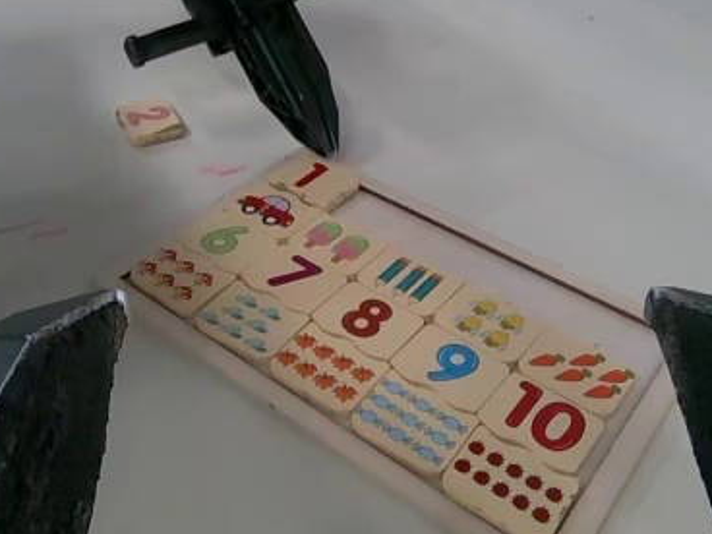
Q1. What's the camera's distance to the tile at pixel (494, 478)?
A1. Its depth is about 0.229 m.

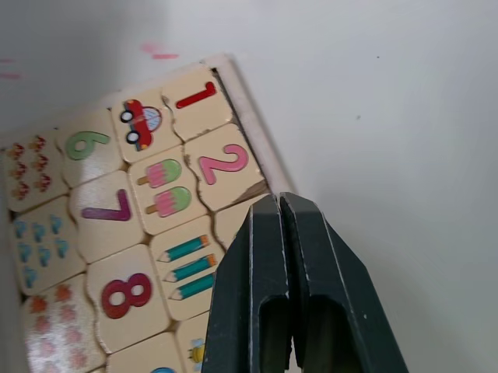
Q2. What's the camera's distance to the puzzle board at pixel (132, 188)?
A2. Its depth is about 0.133 m.

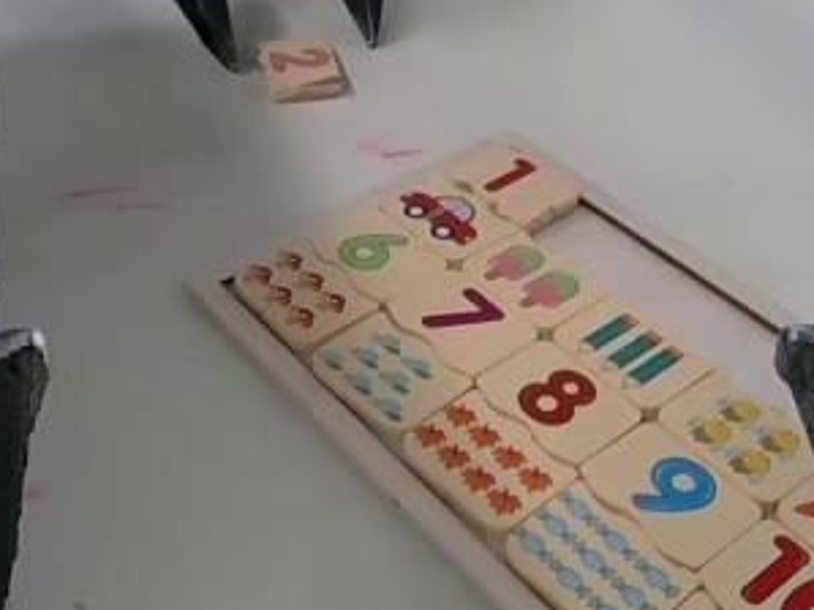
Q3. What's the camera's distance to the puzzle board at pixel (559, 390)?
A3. Its depth is about 0.267 m.

